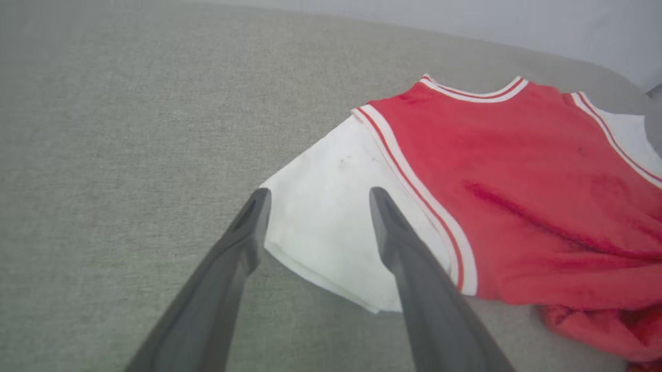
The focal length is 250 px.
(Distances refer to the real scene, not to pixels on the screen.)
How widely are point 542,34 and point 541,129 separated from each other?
0.495 metres

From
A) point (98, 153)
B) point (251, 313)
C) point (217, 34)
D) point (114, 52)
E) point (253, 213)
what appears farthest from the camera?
point (217, 34)

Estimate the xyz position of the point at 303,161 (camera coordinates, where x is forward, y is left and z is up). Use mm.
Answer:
(179, 18, 12)

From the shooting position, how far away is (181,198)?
0.152m

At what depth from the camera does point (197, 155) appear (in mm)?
168

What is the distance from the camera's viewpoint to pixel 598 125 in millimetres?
278

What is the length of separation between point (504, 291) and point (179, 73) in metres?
0.286

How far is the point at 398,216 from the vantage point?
0.281 ft

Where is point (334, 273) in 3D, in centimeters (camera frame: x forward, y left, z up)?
(14.6, -0.3, -5.5)

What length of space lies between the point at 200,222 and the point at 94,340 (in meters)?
0.073

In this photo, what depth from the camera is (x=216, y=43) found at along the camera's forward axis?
9.32 inches

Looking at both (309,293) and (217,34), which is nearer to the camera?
(309,293)

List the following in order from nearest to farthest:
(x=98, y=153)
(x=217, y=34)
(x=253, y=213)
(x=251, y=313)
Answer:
1. (x=253, y=213)
2. (x=251, y=313)
3. (x=98, y=153)
4. (x=217, y=34)

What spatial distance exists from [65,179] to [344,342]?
7.46 inches

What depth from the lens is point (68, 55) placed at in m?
0.198

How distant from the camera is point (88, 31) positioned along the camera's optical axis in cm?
21.9

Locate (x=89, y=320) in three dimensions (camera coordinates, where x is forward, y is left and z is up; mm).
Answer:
(117, 118, -70)

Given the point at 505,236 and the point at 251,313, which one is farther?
the point at 505,236

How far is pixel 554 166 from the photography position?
0.220 m

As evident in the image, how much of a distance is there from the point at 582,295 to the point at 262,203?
208 mm

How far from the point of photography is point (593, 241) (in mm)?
178

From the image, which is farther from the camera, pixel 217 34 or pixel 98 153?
pixel 217 34
